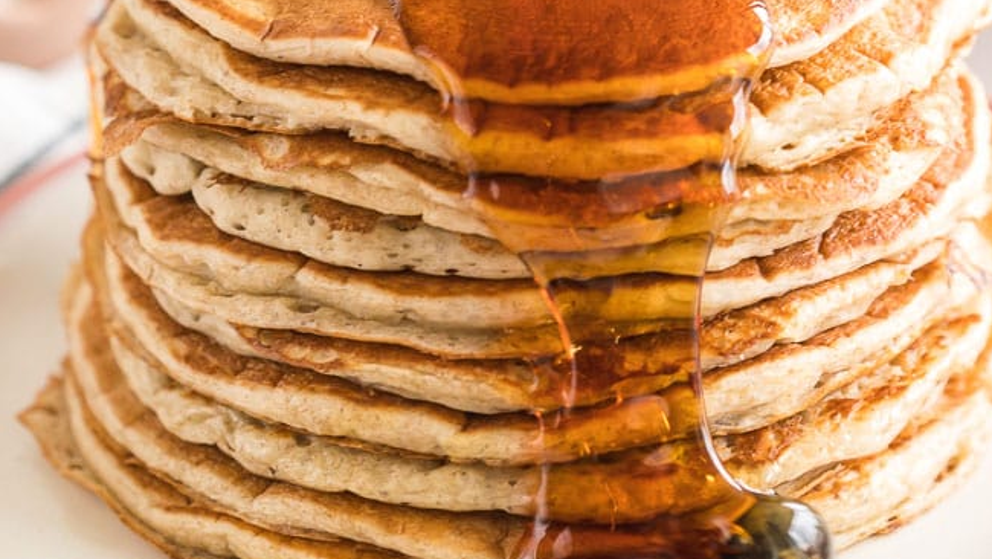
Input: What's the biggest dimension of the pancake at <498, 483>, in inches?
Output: 4.4 in
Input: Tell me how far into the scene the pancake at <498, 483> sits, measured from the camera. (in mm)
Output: 361 mm
